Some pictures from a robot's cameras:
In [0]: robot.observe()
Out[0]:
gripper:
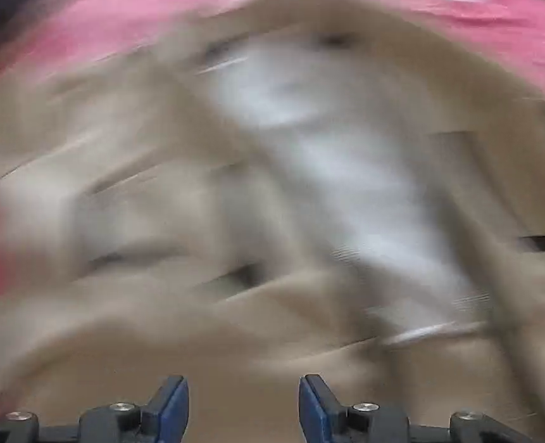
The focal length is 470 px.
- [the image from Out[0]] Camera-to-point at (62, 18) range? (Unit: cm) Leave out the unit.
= 57.2
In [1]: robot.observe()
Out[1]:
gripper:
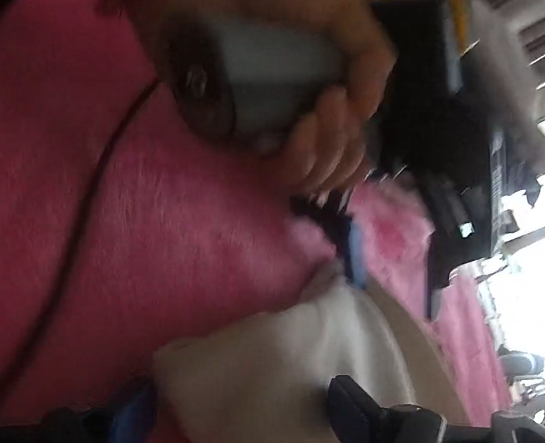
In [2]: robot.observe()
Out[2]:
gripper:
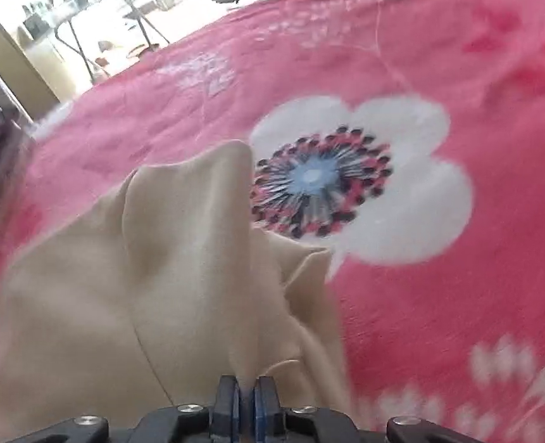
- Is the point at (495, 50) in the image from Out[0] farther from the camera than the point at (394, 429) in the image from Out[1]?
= Yes.
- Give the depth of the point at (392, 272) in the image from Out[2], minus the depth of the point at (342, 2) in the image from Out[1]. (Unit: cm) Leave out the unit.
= 7.8
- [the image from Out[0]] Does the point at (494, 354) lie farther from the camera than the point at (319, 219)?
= No.
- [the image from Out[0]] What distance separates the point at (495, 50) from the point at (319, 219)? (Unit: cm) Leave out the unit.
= 41.3
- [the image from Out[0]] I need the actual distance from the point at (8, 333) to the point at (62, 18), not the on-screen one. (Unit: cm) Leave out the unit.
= 50.0
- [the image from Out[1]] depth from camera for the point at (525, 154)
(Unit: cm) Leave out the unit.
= 38.6
